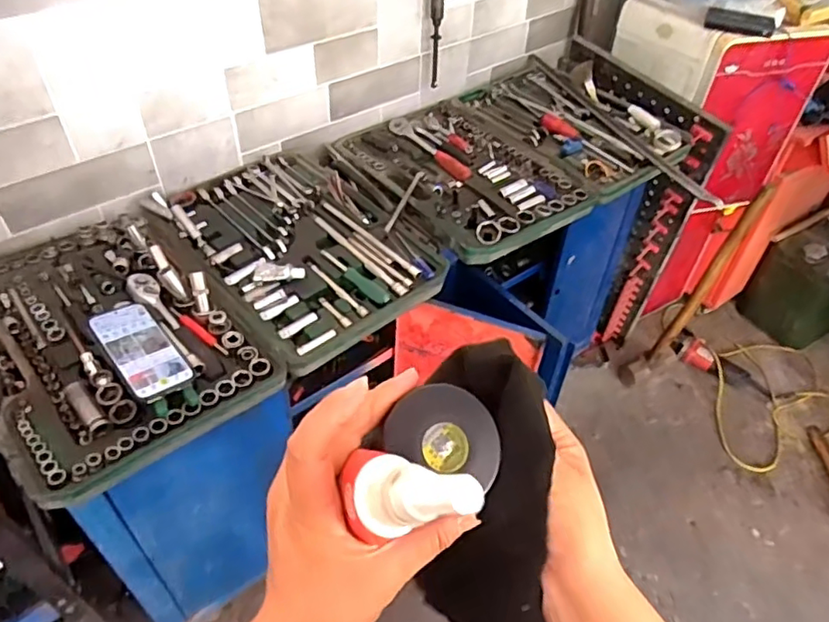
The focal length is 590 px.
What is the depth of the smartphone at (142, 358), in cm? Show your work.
Edge pixels: (115, 308), (169, 391)
True size across the line of sight ≈ 12.7 cm
Apparent size = √((169 - 115)² + (391 - 308)²) = 99 px
Depth = focal length × true size / apparent size = 590 × 12.7 / 99 = 75.7 cm
